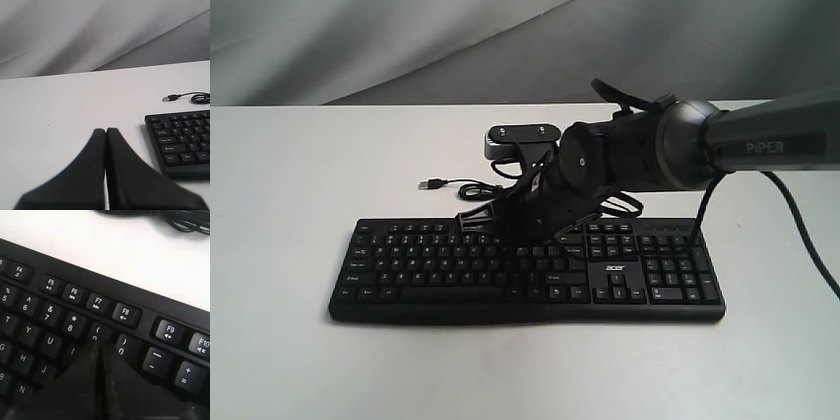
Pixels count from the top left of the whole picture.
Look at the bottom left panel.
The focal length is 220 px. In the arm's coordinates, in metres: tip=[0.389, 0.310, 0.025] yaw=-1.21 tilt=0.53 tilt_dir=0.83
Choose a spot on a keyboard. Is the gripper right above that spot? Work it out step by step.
Keyboard: at (5, 319)
Where the gripper would land: (105, 362)
Gap right in the picture ≈ -0.076 m
Gap up in the picture ≈ 0.028 m
Picture right, in the arm's axes = (cos(yaw), sin(yaw)) = (cos(-1.21), sin(-1.21)) = (0.353, -0.936)
Picture up, in the arm's axes = (-sin(yaw), cos(yaw)) = (0.936, 0.353)
Move = gap right × picture right + gap up × picture up = -0.076 × (0.353, -0.936) + 0.028 × (0.936, 0.353) = (-0.001, 0.081) m
Goal = tip + move = (0.389, 0.310) + (-0.001, 0.081) = (0.388, 0.391) m
Distance to move = √((-0.001)² + 0.081²) = 0.081 m
Lined up (within 0.02 m)? 0.081 ≥ 0.02, so no
